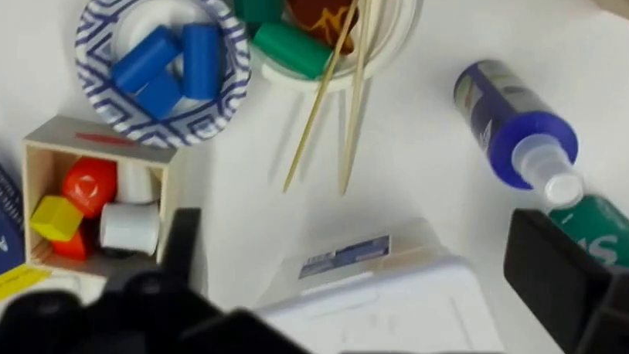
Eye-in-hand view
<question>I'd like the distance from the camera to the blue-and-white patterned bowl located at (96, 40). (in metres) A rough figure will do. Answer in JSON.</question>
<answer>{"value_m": 0.46}</answer>
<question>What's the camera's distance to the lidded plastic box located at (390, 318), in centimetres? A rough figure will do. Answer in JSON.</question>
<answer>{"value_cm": 45}</answer>
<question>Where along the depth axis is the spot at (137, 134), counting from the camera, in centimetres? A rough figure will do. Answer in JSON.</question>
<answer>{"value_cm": 49}</answer>
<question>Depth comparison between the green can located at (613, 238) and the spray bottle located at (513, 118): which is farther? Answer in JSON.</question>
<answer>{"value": "green can"}</answer>
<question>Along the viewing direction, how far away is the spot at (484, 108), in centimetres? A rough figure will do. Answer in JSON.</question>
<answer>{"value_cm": 41}</answer>
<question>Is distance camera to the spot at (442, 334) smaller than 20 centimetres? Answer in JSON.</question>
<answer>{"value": false}</answer>
